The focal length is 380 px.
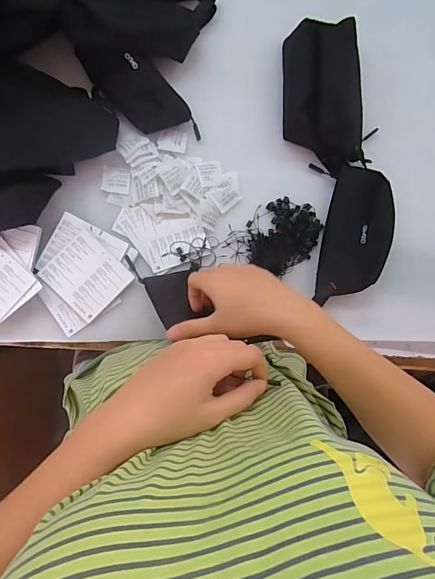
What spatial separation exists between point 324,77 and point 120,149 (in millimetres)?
299

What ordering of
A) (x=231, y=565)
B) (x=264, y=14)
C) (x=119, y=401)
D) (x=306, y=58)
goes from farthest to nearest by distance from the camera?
1. (x=264, y=14)
2. (x=306, y=58)
3. (x=119, y=401)
4. (x=231, y=565)

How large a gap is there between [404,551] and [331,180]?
0.492 m

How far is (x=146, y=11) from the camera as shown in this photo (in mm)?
516

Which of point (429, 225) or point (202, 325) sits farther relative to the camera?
point (429, 225)

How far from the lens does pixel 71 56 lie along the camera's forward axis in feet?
1.731

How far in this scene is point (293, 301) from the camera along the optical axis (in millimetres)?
336

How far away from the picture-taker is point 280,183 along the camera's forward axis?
22.28 inches

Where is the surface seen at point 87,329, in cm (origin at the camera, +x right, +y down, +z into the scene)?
(-18.3, 5.6, 53.0)

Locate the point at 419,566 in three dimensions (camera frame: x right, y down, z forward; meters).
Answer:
(0.090, 0.124, 0.168)

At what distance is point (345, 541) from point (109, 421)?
171mm

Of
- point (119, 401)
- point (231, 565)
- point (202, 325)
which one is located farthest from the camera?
point (202, 325)

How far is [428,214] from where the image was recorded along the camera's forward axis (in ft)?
1.905

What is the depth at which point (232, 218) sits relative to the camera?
557 mm

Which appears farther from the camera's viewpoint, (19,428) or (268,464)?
(19,428)

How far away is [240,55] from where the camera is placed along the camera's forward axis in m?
0.566

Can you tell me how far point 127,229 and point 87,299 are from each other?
114 mm

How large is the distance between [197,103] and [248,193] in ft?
0.497

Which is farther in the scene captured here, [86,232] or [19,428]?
[19,428]

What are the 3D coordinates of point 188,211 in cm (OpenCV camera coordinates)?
(-4.1, -11.2, 54.4)

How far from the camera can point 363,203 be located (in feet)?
1.768

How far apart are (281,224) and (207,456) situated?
1.263ft

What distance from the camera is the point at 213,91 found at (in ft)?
1.837
